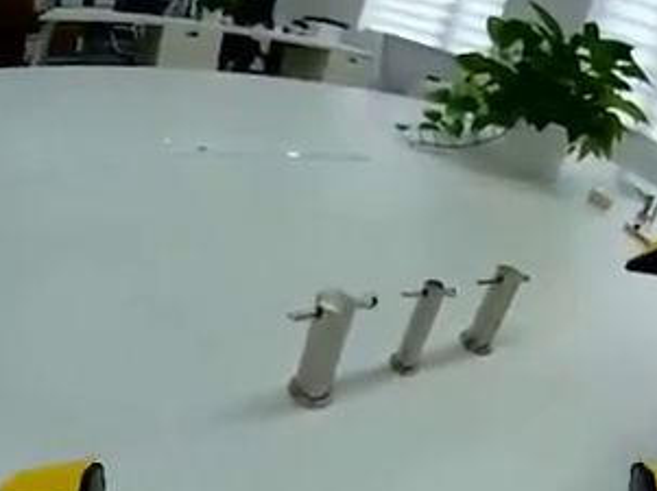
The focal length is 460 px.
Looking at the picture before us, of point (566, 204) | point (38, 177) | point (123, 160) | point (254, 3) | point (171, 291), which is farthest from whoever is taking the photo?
point (254, 3)

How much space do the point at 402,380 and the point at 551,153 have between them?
0.755 m

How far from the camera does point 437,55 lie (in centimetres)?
179.7

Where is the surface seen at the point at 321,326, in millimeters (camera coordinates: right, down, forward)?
(-3, 39, 220)

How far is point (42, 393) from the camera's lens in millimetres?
197

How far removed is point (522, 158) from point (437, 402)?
75.0 centimetres

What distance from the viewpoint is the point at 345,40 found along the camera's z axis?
4.100m

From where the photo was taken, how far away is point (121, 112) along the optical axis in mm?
626

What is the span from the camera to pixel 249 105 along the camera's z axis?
32.28 inches

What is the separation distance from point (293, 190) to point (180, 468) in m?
0.356

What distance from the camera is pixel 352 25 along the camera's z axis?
4.198 metres

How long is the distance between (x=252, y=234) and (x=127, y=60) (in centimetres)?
420.2

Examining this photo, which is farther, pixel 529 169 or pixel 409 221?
pixel 529 169

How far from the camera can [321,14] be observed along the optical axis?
4.626 meters

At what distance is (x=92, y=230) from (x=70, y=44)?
483.6 cm

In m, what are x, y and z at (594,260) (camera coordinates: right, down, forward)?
(0.365, 0.018, 0.562)

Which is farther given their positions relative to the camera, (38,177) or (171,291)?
(38,177)

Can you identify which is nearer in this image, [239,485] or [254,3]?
[239,485]

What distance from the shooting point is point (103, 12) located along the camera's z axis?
8.804 feet

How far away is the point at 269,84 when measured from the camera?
1.063 meters

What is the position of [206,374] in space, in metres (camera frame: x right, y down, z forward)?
(-0.068, 0.070, 0.244)

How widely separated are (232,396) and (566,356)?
0.269m

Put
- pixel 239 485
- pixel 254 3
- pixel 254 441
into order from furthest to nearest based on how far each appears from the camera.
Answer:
pixel 254 3 > pixel 254 441 > pixel 239 485
